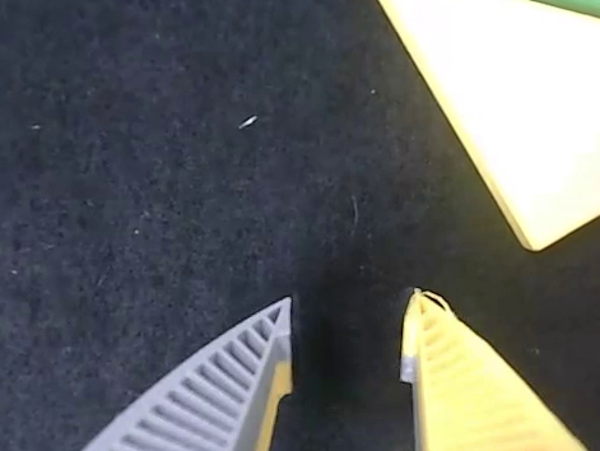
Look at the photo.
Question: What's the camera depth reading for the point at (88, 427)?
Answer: 13.7 centimetres

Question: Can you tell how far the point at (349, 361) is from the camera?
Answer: 13.0 centimetres

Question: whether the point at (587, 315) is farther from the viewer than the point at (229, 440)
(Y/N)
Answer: Y

